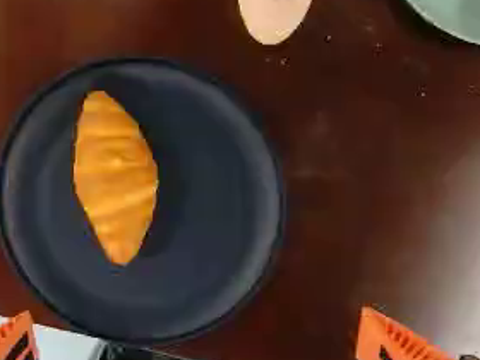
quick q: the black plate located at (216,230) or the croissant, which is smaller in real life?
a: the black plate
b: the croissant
b: the croissant
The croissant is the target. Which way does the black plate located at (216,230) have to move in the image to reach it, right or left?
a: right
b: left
b: left
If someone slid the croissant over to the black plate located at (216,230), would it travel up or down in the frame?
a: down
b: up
a: down
